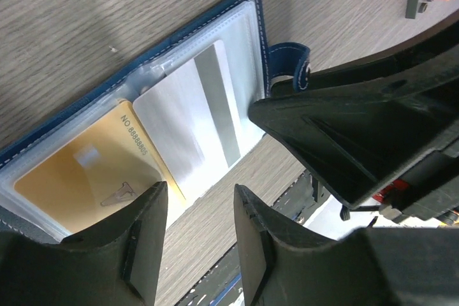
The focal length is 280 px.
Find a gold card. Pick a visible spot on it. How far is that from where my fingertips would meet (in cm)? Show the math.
Where the fingertips would meet: pixel (198, 187), depth ~ 14.9 cm
Gold card: pixel (107, 166), depth ~ 12.3 cm
Forward = object depth - fingertip depth = 12.3 - 14.9 = -2.6 cm
Right of the fingertips ~ -4.0 cm
Down from the fingertips ~ -1.3 cm
Distance = sqrt(forward**2 + right**2 + down**2) = sqrt((-2.6)**2 + (-4.0)**2 + (-1.3)**2) = 4.9 cm
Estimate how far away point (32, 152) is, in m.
0.10
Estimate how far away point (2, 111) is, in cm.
9.5
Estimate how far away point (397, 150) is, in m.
0.13
